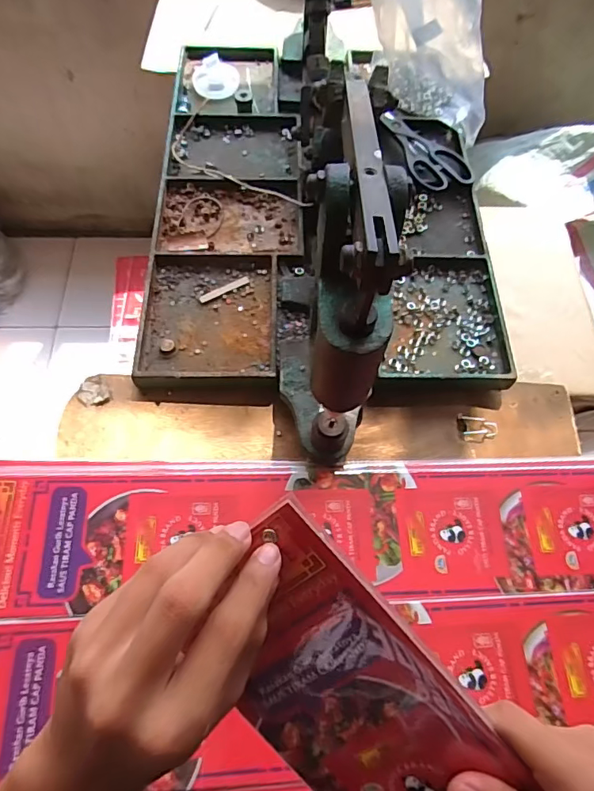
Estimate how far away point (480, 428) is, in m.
0.453
